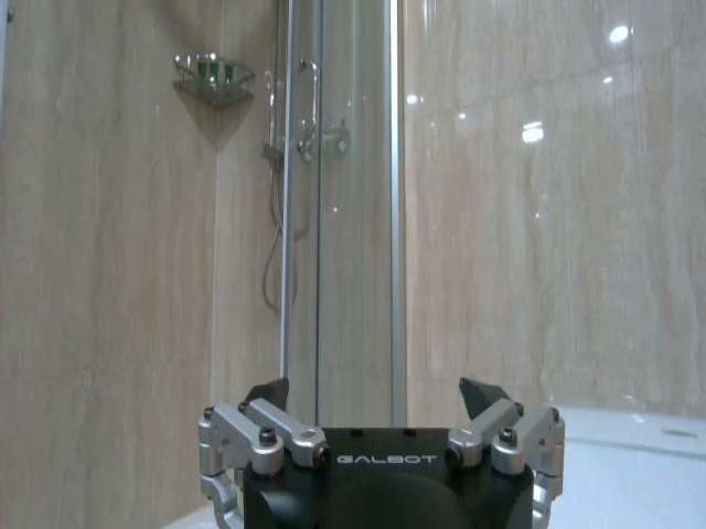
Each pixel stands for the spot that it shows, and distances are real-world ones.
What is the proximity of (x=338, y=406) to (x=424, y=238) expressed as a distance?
48.9 cm

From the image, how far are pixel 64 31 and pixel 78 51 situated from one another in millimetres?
48

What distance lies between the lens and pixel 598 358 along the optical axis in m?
0.827

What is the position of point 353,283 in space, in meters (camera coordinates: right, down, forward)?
(-0.006, 0.031, 1.176)

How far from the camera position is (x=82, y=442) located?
3.687 ft

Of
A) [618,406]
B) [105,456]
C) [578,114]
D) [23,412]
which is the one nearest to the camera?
[618,406]

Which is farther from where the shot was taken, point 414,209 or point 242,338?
point 242,338

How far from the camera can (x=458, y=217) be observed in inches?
40.21

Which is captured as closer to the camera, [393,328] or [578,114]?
[578,114]

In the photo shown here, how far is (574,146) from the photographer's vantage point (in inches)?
34.78

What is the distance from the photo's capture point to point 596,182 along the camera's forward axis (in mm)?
855

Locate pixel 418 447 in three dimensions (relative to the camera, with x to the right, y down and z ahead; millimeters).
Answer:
(25, 53, 142)

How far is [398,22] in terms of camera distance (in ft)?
3.636

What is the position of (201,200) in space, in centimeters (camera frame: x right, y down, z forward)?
(-65.1, -22.5, 151.8)

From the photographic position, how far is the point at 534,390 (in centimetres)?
89.0

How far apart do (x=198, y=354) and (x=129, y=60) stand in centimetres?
86.3

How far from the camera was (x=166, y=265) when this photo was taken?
1.379 metres

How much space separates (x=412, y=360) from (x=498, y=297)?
0.921ft

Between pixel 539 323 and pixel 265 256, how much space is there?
0.963 metres

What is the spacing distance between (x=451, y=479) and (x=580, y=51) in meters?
1.038

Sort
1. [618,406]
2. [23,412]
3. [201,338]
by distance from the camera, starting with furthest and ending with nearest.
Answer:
[201,338] > [23,412] > [618,406]

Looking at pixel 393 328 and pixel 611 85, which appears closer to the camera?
pixel 611 85

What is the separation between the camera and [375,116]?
117.6 centimetres
